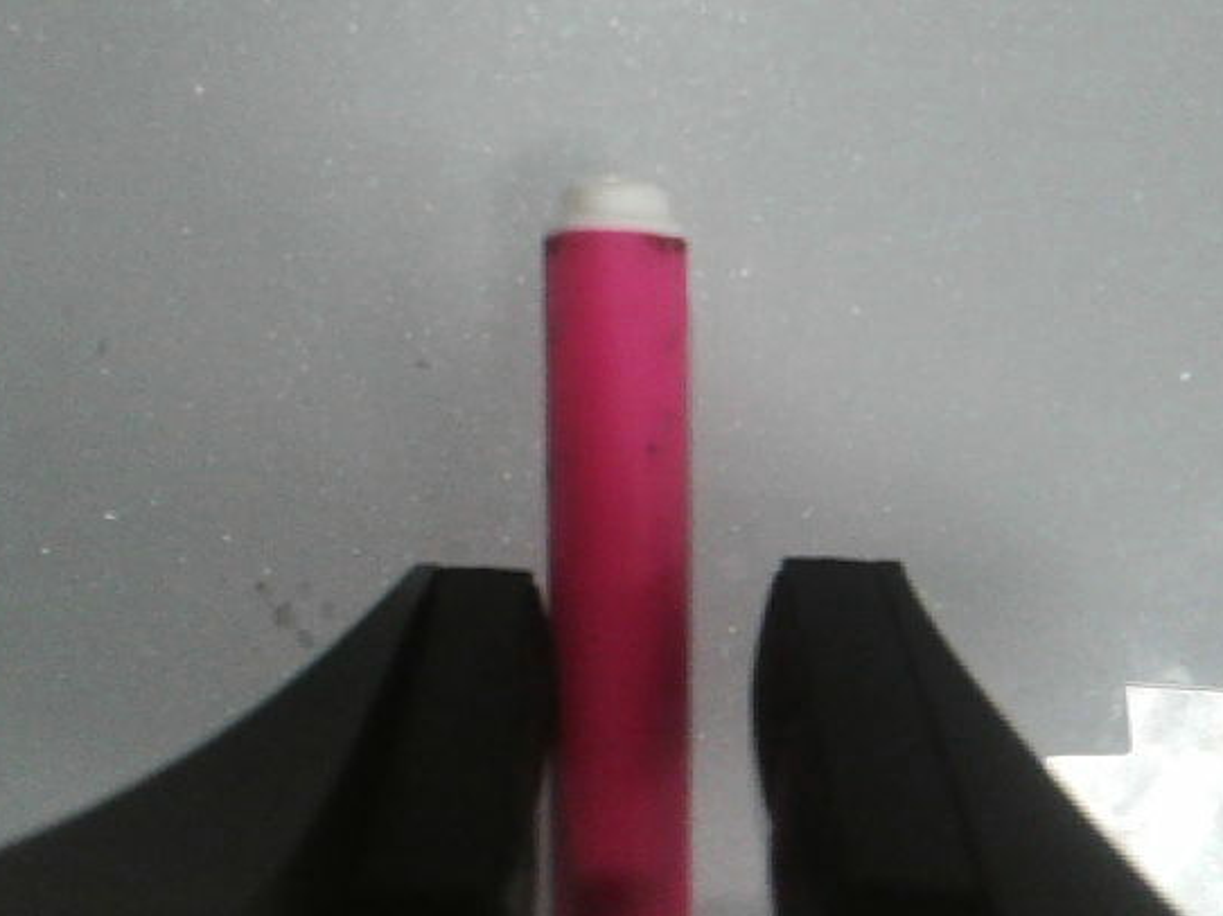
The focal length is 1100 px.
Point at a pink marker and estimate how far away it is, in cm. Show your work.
Pixel: (619, 425)
Opposite edges: (552, 585), (689, 583)
Span in the image = √((689 - 552)² + (585 - 583)²) = 137 px
True span ≈ 1.4 cm
Depth = focal length × true span / span in the image = 1100 × 1.4 / 137 = 11.2 cm
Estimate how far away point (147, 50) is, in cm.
13.0
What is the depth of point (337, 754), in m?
0.080
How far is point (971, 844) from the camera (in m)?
0.075
